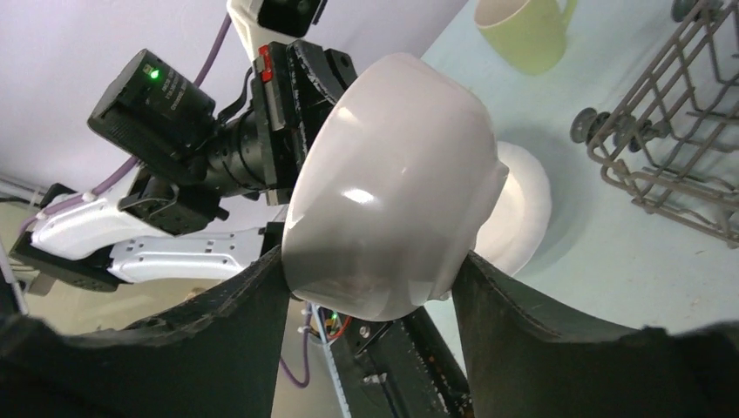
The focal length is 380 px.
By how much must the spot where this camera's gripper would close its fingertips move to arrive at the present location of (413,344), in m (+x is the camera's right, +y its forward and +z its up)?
(0.048, 0.285, -0.139)

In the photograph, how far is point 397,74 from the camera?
0.125m

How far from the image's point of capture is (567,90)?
16.97 inches

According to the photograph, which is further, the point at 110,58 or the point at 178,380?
the point at 110,58

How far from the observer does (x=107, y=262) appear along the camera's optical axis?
460 millimetres

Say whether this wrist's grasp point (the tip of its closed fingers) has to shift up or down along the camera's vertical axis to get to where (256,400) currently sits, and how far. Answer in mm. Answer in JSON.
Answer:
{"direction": "down", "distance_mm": 34}

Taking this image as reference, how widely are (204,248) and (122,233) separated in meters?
0.088

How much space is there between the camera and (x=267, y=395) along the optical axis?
111mm

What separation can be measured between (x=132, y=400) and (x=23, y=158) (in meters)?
0.742

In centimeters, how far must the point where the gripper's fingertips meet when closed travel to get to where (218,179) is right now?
18.1

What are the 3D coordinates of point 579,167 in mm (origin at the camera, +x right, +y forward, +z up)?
(212, 383, 43)

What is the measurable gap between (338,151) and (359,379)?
418 millimetres

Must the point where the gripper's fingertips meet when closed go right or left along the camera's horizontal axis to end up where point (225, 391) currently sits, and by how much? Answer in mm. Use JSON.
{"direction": "left", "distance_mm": 32}

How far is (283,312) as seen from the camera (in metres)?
0.131

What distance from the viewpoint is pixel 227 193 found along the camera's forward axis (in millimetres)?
302

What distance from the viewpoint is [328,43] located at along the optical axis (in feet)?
2.113

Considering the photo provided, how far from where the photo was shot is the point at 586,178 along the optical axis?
37.2cm

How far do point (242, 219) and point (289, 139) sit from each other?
0.616 meters

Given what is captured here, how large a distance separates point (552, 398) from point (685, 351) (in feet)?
0.099

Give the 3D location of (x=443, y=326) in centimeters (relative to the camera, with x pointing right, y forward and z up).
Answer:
(7.9, 42.2, -13.1)

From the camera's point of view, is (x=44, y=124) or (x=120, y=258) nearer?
(x=120, y=258)

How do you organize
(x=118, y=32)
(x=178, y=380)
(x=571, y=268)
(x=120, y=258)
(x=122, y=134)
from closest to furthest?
(x=178, y=380), (x=122, y=134), (x=571, y=268), (x=120, y=258), (x=118, y=32)

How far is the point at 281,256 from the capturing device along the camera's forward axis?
0.432ft

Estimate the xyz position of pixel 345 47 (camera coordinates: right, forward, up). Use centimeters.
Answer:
(-4.8, 65.8, 28.5)

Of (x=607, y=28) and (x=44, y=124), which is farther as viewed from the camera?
(x=44, y=124)

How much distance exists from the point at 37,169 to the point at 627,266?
0.815 m

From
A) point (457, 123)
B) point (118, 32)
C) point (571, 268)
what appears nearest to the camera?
point (457, 123)
